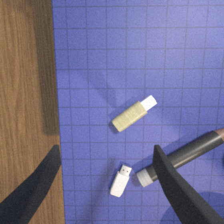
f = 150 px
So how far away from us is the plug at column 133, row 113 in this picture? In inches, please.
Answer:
6.8 in or so.
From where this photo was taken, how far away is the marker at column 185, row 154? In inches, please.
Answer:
Its depth is about 6.9 in.
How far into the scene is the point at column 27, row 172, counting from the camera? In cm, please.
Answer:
I'd estimate 87.5 cm.
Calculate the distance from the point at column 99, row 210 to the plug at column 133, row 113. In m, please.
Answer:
Looks like 0.143 m.
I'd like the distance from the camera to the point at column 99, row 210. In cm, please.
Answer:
Looks like 20.6 cm.
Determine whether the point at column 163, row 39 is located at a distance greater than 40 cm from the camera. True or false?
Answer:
false
